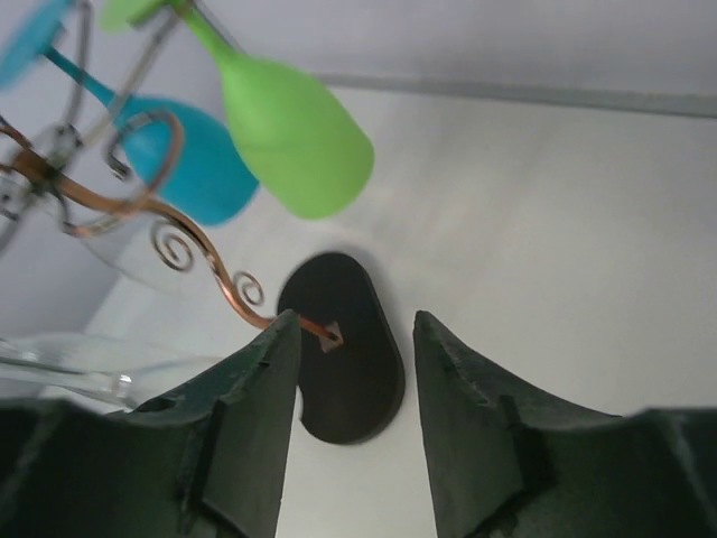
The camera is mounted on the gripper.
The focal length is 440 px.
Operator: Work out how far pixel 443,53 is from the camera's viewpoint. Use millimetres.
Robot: Somewhere near 548 millimetres.
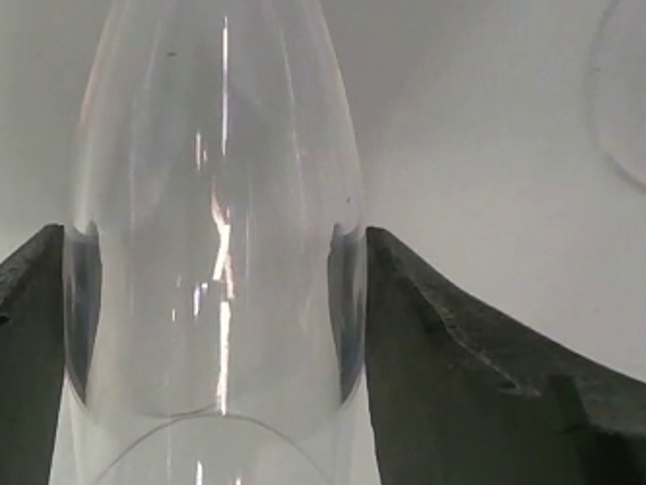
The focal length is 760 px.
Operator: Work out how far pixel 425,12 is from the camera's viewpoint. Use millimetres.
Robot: Somewhere near 165 millimetres.
